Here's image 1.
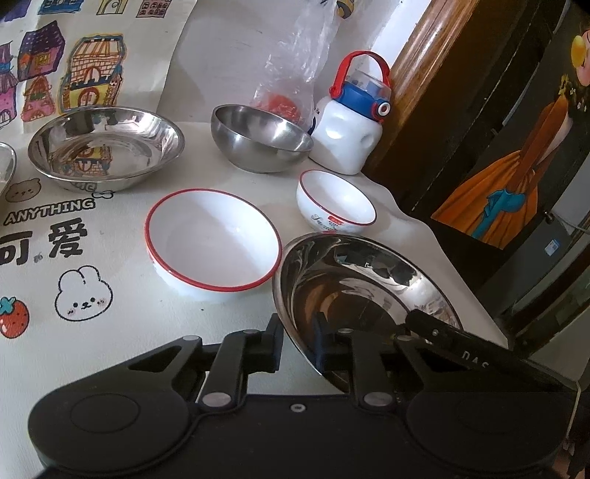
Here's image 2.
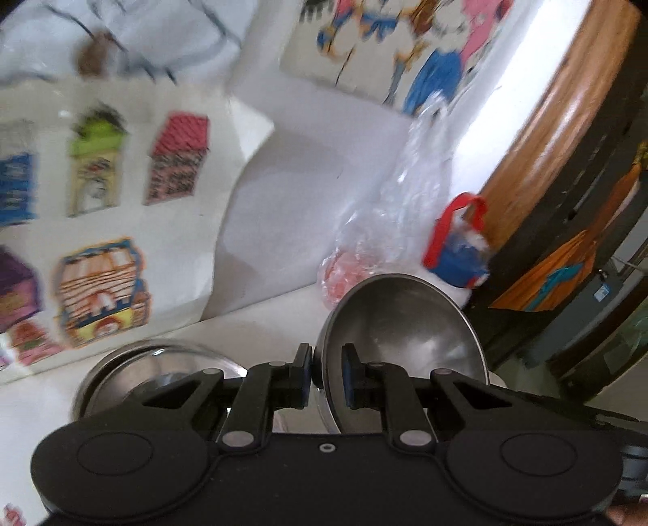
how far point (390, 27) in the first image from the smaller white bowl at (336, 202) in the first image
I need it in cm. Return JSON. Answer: {"answer_cm": 40.4}
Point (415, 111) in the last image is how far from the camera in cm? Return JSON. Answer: {"answer_cm": 26.9}
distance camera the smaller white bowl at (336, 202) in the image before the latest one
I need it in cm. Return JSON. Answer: {"answer_cm": 30.7}
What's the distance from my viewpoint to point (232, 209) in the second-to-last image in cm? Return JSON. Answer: {"answer_cm": 19.9}
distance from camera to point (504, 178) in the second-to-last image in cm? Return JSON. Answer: {"answer_cm": 67.1}
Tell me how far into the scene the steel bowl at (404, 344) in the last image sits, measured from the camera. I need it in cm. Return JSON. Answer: {"answer_cm": 19.5}
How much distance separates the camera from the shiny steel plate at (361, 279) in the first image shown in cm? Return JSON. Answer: {"answer_cm": 23.5}
